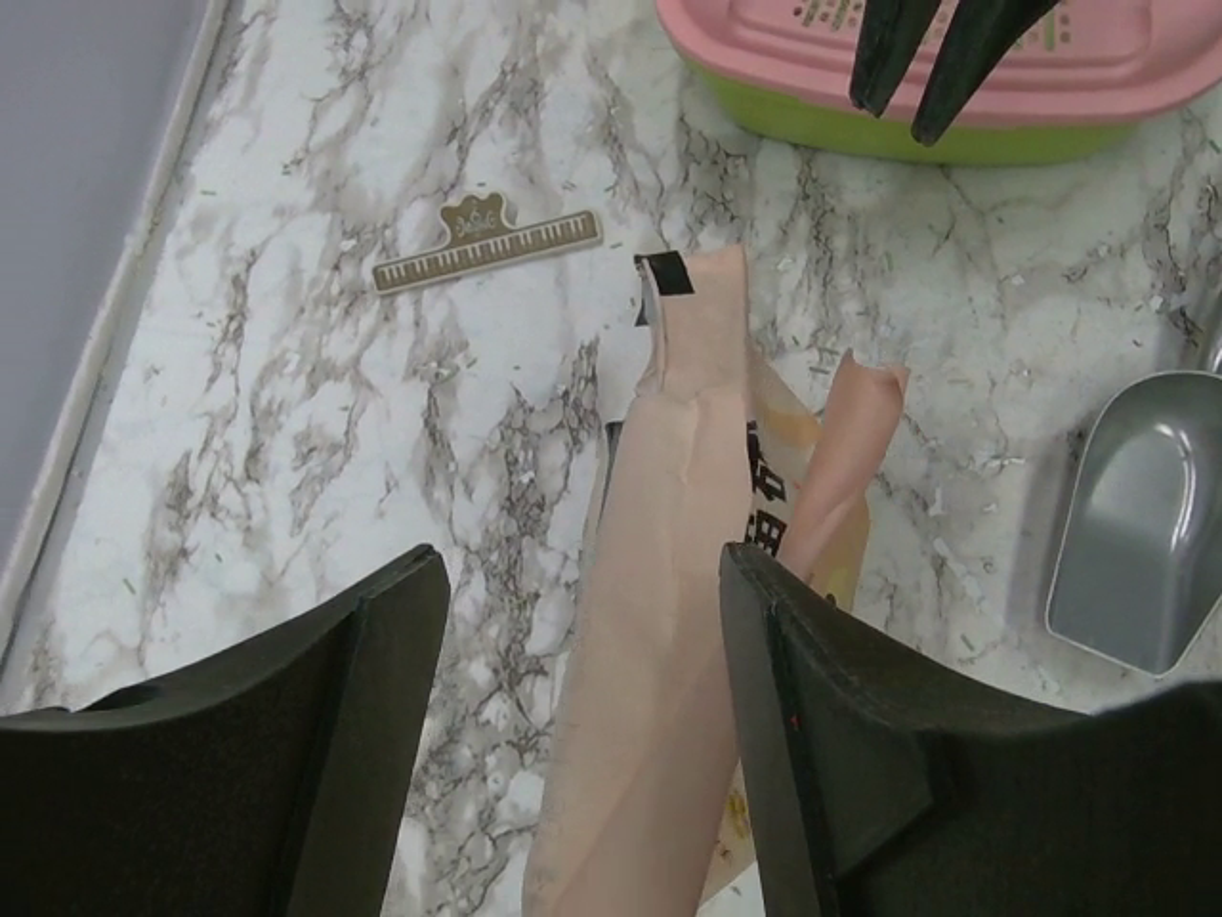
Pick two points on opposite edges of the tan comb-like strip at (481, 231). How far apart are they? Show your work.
Actual size ≈ 4.4 cm
Edge pixels: (472, 195), (490, 268)
Size in the image = √((490 - 472)² + (268 - 195)²) = 75 px
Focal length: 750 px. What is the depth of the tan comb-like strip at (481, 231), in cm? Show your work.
Distance from the camera = focal length · actual size / size in the image = 750 · 4.4 / 75 = 44.0 cm
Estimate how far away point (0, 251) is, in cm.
46.0
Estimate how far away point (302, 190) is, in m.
0.51
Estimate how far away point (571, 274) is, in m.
0.45
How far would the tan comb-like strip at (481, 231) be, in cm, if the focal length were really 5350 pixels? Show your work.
Distance from the camera = focal length · actual size / size in the image = 5350 · 4.4 / 75 = 313.9 cm
